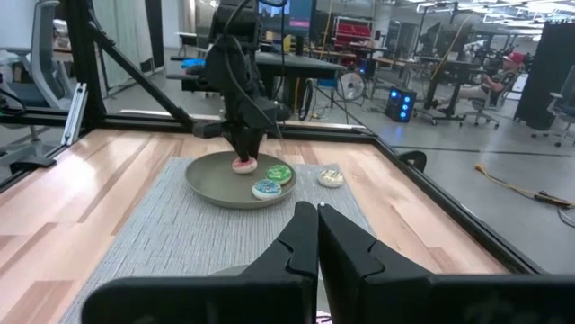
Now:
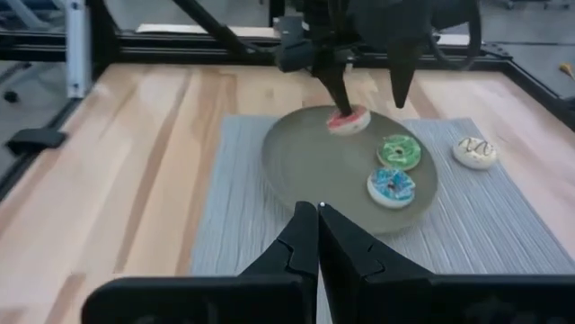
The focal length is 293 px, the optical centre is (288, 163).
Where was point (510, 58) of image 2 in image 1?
[376, 136]
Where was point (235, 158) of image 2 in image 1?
[171, 177]
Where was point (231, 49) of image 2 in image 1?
[183, 123]
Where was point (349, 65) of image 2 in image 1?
[265, 135]
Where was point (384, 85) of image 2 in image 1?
[287, 147]
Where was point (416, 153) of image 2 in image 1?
[287, 173]
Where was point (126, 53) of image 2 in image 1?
[107, 122]
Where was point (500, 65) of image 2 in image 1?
[369, 139]
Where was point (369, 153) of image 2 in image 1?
[261, 177]
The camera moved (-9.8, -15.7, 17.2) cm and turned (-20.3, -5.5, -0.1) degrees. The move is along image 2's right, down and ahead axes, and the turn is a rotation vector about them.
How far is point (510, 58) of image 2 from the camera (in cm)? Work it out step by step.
In image 1: (376, 136)
Lens distortion: small
Corrected for the turn = (376, 136) rotated by (20.3, 5.5, 0.1) degrees = (419, 20)
Shift in x = 419 − 510 = -91 px
Pixels from centre = 419 − 288 = 131 px
Depth = (focal length × move right − pixels from centre × move ahead) / shift = (293 × (-9.8) − 131 × 17.2) / (-91) = (-2871.4 − 2253.2) / (-91) = -5124.6 / (-91) = 56.3 cm
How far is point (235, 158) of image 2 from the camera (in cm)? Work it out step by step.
In image 1: (171, 177)
Lens distortion: small
Corrected for the turn = (171, 177) rotated by (20.3, 5.5, 0.1) degrees = (198, 71)
Shift in y = 71 − 158 = -87 px
Pixels from centre = 71 − 163 = -92 px
Depth = (focal length × move down − pixels from centre × move ahead) / shift = (293 × (-15.7) − (-92) × 17.2) / (-87) = (-4600.1 − (-1582.4)) / (-87) = -3017.7 / (-87) = 34.7 cm
